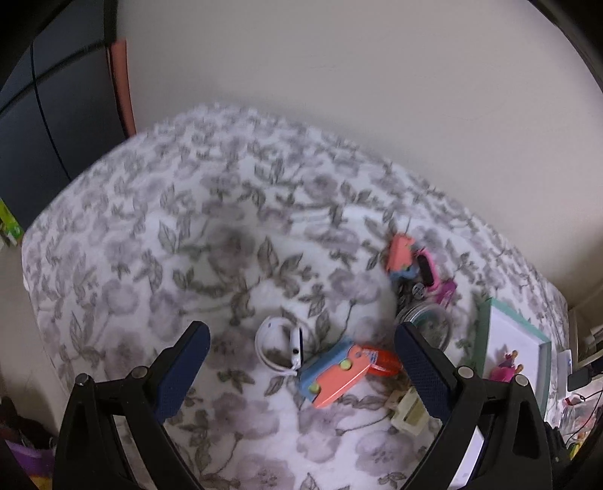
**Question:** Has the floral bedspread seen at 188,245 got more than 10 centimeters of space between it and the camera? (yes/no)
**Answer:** yes

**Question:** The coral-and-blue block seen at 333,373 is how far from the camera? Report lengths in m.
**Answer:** 0.193 meters

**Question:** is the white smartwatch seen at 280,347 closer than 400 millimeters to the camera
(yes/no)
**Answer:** yes

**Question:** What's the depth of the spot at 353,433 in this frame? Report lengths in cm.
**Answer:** 18.4 centimeters

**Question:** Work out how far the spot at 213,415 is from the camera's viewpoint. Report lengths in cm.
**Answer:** 17.9 centimeters

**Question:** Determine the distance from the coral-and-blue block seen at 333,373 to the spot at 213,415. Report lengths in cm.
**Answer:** 12.7 centimeters

